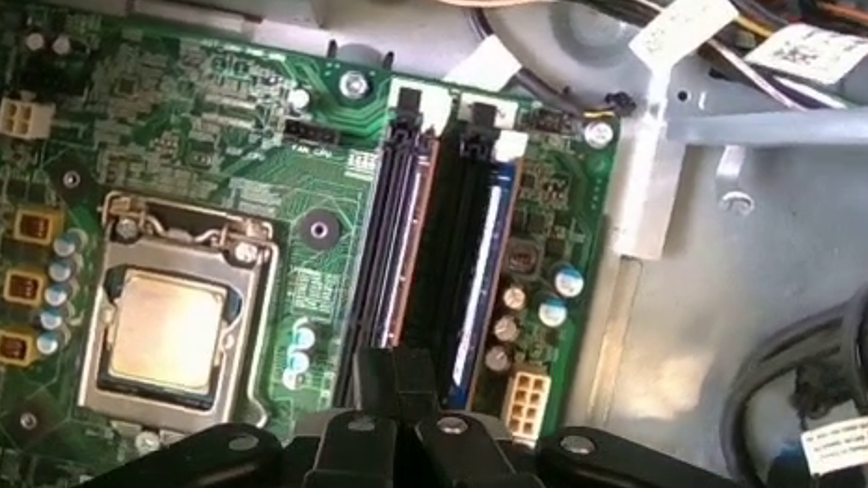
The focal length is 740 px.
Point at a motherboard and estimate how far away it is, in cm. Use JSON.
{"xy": [112, 237], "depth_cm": 21.6}
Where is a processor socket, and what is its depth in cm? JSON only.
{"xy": [181, 298], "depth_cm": 21.4}
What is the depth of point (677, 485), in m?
0.099
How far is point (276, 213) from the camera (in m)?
0.217
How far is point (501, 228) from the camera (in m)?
0.192
